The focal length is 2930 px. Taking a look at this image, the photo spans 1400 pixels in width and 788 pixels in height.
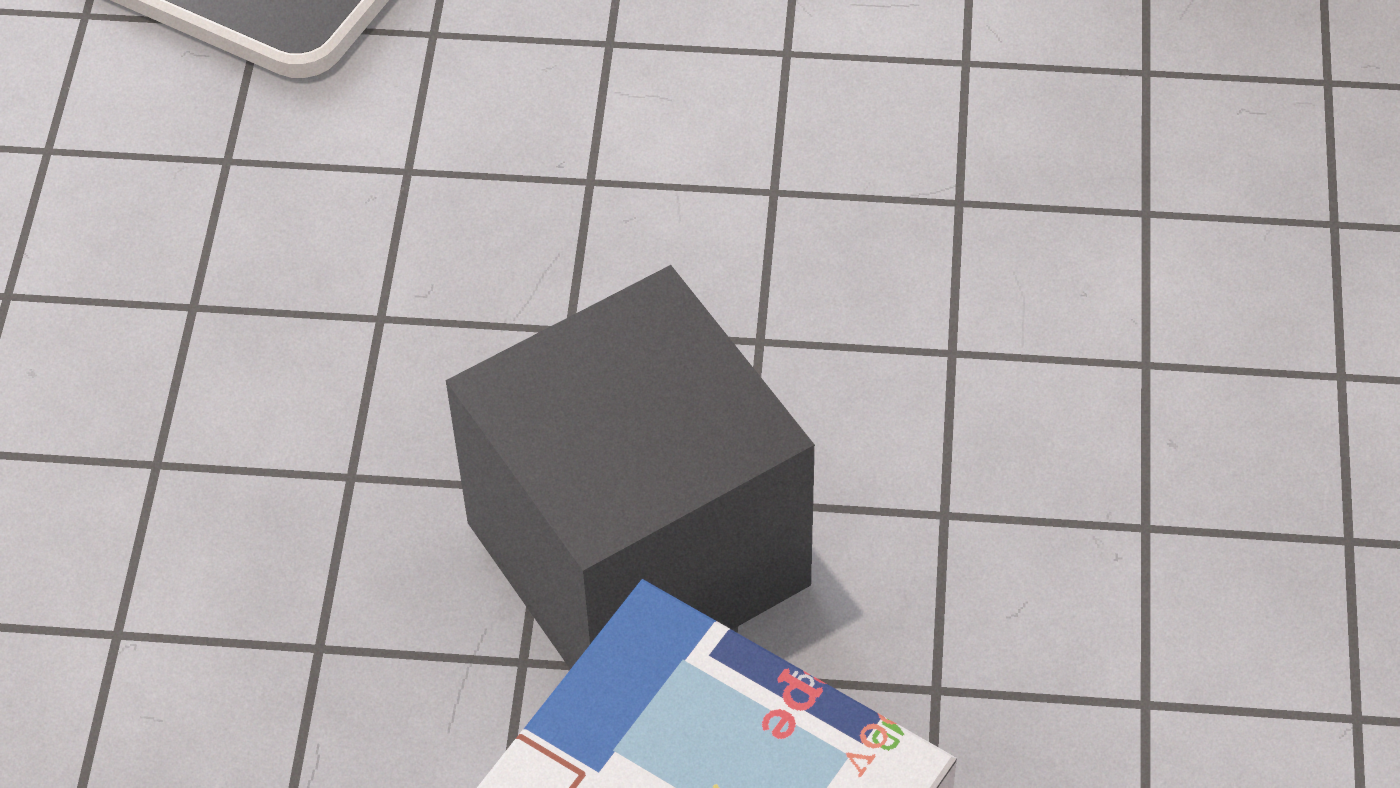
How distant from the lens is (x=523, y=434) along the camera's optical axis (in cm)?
57.8

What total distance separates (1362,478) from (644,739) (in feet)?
0.635

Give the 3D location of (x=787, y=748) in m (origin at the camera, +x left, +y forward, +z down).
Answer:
(-0.016, 0.520, 0.063)

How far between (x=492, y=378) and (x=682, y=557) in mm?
53

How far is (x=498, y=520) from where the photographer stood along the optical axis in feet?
1.978

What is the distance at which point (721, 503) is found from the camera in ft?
1.876

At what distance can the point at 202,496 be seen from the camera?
25.00 inches

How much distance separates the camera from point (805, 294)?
663 mm

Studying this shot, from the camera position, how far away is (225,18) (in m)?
0.704

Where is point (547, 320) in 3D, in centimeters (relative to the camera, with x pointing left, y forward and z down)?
(3.4, 66.1, -1.7)

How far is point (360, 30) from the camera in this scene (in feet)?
2.323

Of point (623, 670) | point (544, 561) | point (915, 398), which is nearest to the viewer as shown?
point (623, 670)

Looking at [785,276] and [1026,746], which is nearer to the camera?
[1026,746]

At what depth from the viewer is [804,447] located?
0.575 meters

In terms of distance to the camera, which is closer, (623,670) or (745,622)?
(623,670)

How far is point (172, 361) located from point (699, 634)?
17.7 cm

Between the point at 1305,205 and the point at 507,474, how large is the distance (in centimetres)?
21.1
